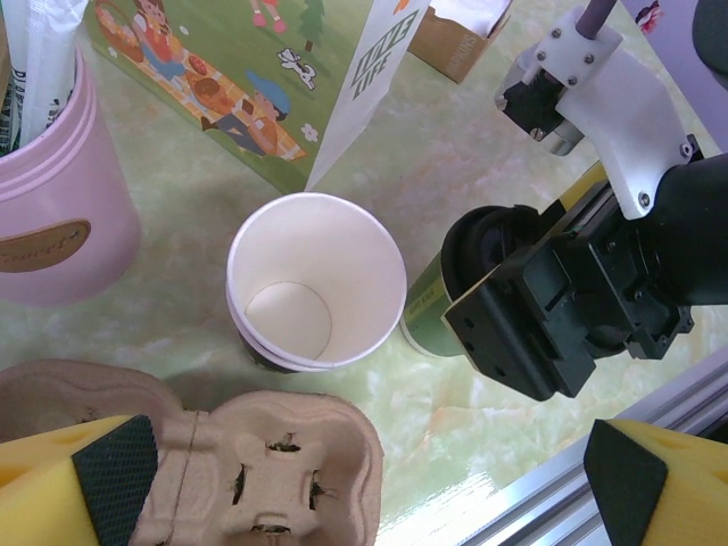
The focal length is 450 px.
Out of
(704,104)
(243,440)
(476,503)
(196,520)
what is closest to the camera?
(196,520)

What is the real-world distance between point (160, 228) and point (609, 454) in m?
0.319

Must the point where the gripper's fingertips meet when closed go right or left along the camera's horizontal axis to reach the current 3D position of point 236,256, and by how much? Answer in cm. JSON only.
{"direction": "left", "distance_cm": 6.1}

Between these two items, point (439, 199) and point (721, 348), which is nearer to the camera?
point (439, 199)

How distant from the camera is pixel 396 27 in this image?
27.5cm

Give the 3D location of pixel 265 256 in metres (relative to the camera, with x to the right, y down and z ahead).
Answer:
(-0.058, -0.009, 0.262)

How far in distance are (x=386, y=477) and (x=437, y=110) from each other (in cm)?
34.4

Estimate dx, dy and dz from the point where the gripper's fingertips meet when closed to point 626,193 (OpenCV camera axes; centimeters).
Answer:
(9.5, -5.9, 6.7)

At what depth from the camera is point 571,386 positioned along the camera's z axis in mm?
183

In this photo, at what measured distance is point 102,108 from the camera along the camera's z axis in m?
0.345

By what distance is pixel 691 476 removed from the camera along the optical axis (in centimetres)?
6.6

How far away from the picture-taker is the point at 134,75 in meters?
0.358

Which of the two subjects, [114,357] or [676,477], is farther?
[114,357]

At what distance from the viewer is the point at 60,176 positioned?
19.0cm

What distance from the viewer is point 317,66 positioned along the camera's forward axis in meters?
0.251

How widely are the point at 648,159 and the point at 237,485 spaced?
26.5 cm

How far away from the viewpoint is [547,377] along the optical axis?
0.619 feet

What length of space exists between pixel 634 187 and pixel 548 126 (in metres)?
0.039

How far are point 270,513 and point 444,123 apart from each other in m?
0.373

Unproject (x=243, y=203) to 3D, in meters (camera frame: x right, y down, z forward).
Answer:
(-0.095, -0.055, 0.354)

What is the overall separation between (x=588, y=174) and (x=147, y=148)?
12.29 inches

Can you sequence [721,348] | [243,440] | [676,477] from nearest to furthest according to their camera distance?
[676,477]
[243,440]
[721,348]

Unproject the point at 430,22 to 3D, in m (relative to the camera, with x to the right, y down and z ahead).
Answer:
(0.064, -0.242, 0.429)

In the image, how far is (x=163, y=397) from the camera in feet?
0.766

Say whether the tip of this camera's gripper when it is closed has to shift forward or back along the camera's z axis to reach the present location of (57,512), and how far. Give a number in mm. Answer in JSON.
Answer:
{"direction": "back", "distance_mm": 29}

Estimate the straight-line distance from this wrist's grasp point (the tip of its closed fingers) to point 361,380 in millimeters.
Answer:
243

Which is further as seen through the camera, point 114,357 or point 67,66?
point 114,357
